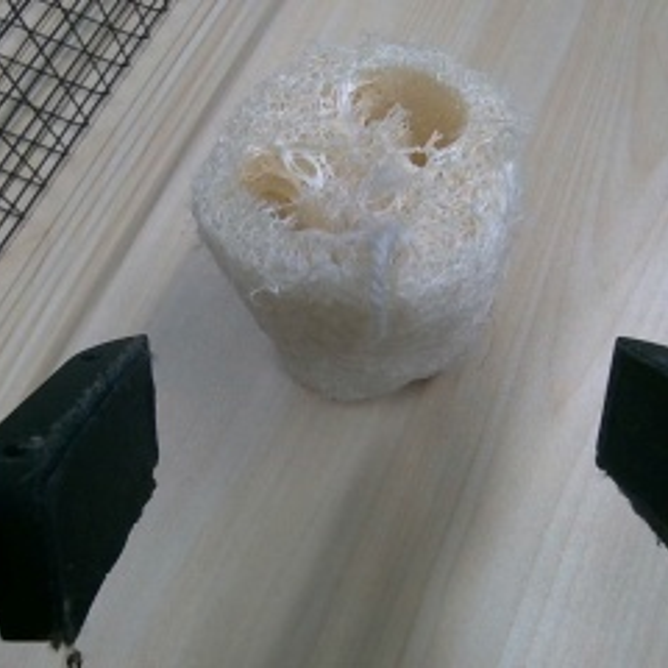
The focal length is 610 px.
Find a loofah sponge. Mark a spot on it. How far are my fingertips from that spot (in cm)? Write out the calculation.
Where the fingertips would meet: pixel (377, 374), depth ≈ 11.4 cm
Loofah sponge: pixel (363, 221), depth ≈ 10.3 cm
Ahead = object depth - fingertip depth = 10.3 - 11.4 = -1.1 cm
Right of the fingertips ≈ -0.3 cm
Down from the fingertips ≈ -2.7 cm
Distance = √(ahead² + right² + down²) = √((-1.1)² + (-0.3)² + (-2.7)²) = 2.9 cm
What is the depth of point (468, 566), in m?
0.16
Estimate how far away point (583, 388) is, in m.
0.17
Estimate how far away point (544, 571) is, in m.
0.16
